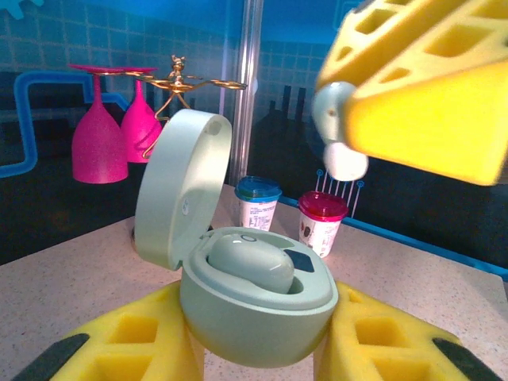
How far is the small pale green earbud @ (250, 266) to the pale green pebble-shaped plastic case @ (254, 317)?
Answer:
around 1.2 centimeters
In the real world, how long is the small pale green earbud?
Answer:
around 2.0 centimeters
